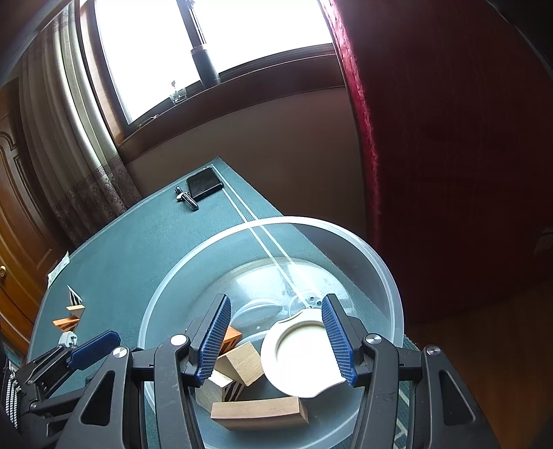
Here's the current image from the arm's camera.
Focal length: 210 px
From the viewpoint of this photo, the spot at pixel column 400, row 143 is 33.5 cm away.
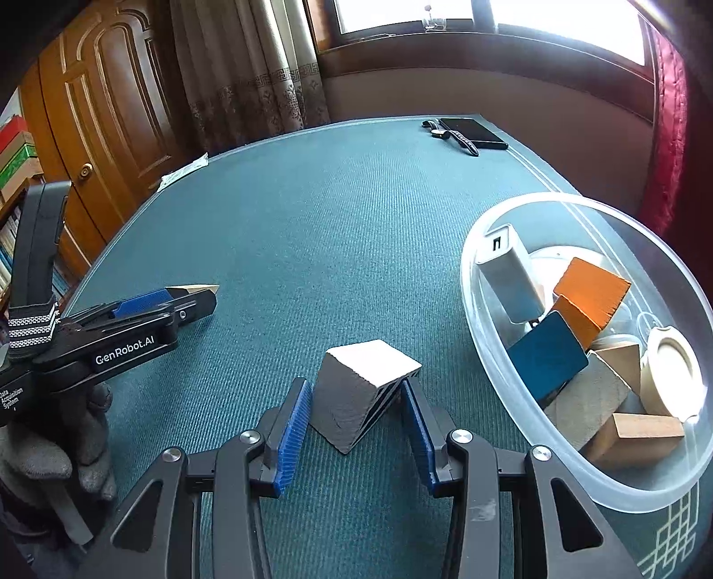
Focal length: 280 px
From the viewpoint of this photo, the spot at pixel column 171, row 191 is 44.2 cm away.
